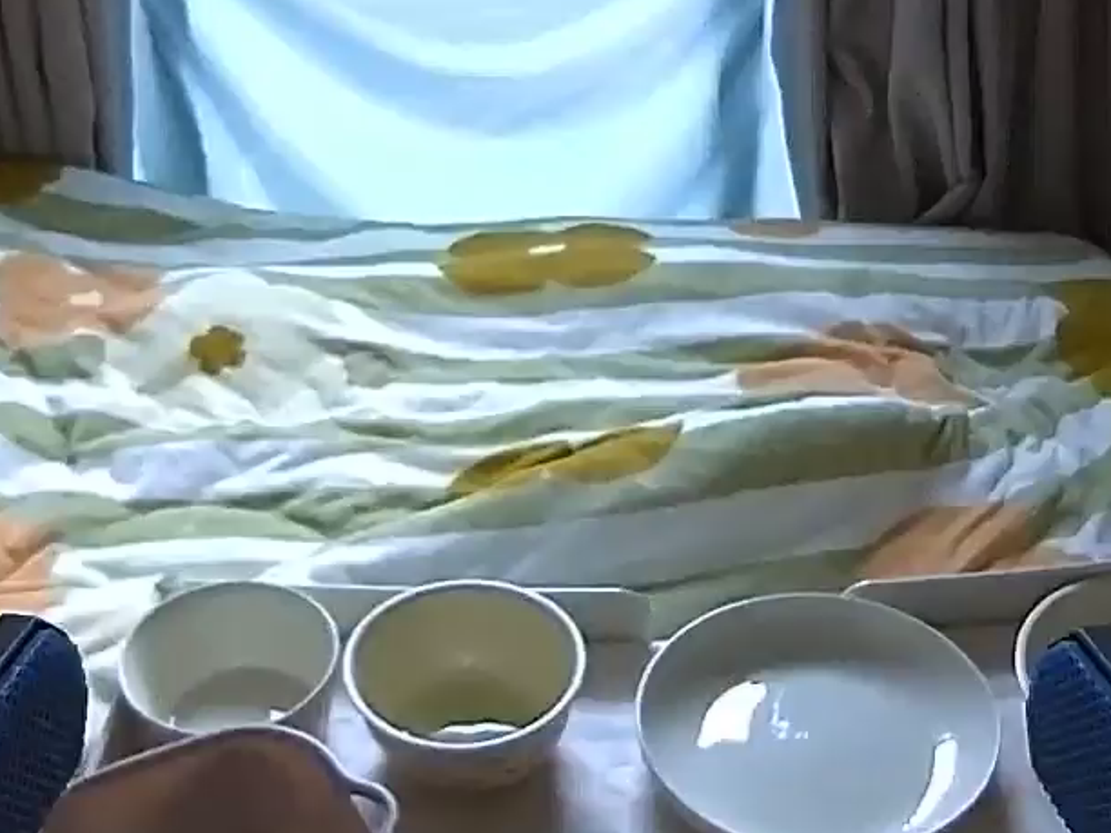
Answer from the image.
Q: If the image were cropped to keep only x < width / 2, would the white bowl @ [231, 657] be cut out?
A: No
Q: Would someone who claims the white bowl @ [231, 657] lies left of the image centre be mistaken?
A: No
